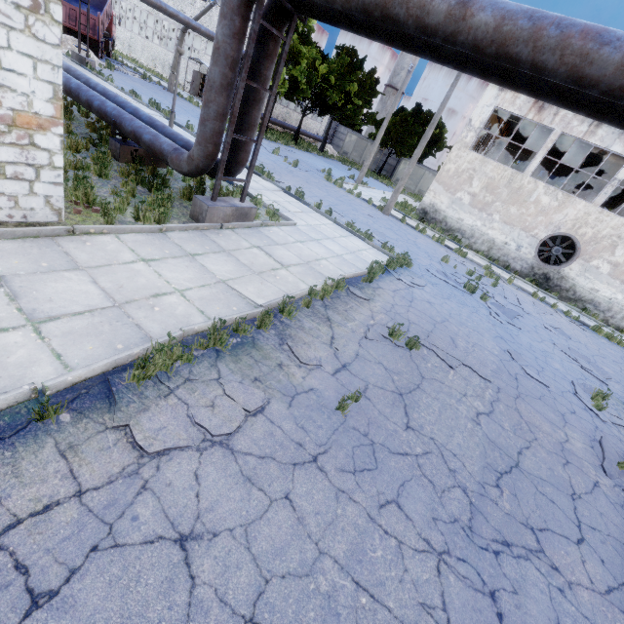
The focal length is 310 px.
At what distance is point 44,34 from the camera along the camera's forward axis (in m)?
4.17

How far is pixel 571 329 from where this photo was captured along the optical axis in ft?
48.7

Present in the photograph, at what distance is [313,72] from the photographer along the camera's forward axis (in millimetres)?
28750

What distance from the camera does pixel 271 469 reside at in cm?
347

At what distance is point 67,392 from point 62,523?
130 cm

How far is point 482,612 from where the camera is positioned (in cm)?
313

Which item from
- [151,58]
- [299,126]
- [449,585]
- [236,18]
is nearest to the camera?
[449,585]

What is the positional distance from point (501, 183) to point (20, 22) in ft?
76.1

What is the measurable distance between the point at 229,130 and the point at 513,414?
865cm

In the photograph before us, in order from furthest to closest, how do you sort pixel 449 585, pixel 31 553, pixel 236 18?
pixel 236 18
pixel 449 585
pixel 31 553

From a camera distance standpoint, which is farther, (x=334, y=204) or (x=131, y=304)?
(x=334, y=204)

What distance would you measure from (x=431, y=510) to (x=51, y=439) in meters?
4.20

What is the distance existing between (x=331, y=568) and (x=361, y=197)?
21433 millimetres

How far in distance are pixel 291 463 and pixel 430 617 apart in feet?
6.16

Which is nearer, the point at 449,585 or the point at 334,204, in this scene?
the point at 449,585

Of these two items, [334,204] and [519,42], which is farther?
[334,204]

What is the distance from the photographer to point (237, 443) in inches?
140

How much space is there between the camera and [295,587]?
2.70 metres

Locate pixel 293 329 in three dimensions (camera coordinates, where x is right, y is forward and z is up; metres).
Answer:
(-0.34, 5.82, -0.32)

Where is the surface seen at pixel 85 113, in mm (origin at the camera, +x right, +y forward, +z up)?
(-8180, 11258, 7159)

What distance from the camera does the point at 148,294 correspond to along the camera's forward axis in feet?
16.4

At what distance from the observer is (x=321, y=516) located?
3.27 m

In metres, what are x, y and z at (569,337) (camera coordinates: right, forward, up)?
(10.86, 13.14, -1.09)
